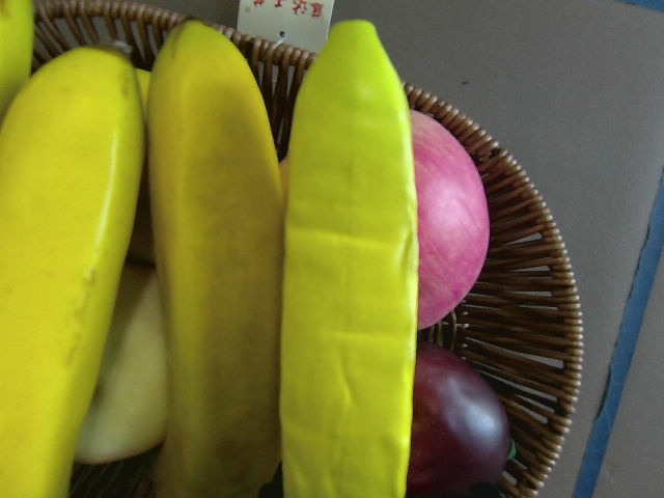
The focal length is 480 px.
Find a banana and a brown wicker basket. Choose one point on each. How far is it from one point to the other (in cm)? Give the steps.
Banana: pixel (73, 150), depth ≈ 12.6 cm
Brown wicker basket: pixel (517, 327), depth ≈ 20.9 cm
Gap in the image plane ≈ 16.0 cm
Depth gap = 20.9 - 12.6 = 8.3 cm
Straight-line distance = √(gap in the image plane² + depth gap²) = √(16.0² + 8.3²) = 18.0 cm
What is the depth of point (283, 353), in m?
0.117
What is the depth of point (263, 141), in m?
0.146
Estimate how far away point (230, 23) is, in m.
0.229
